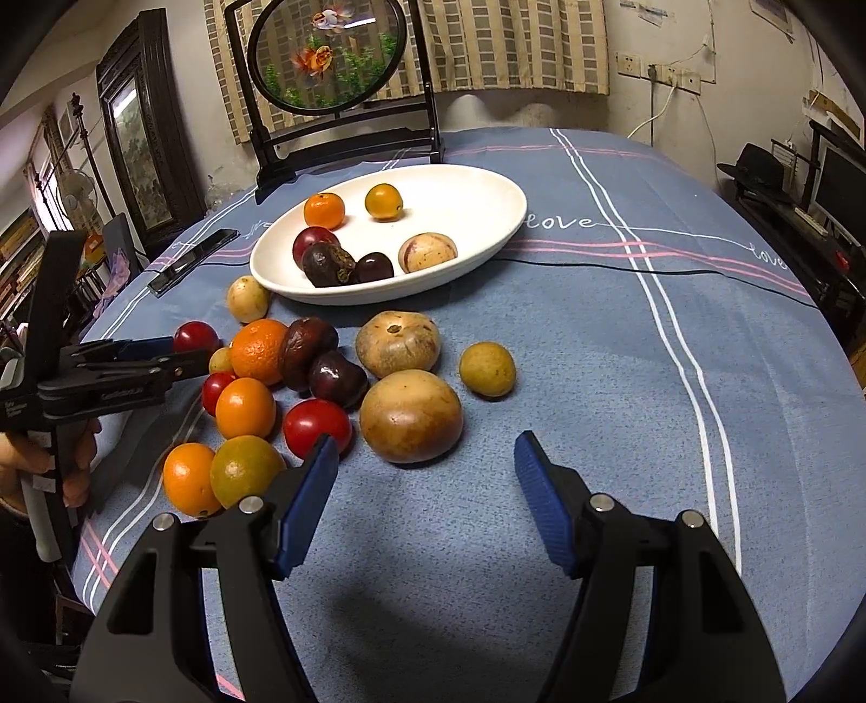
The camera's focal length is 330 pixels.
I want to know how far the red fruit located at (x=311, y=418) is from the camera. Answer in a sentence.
As far as I can tell, the red fruit located at (x=311, y=418) is 142mm from the camera.

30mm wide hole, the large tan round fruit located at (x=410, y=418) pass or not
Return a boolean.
False

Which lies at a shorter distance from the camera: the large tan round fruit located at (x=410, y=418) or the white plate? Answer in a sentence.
Between the large tan round fruit located at (x=410, y=418) and the white plate, the one more in the foreground is the large tan round fruit.

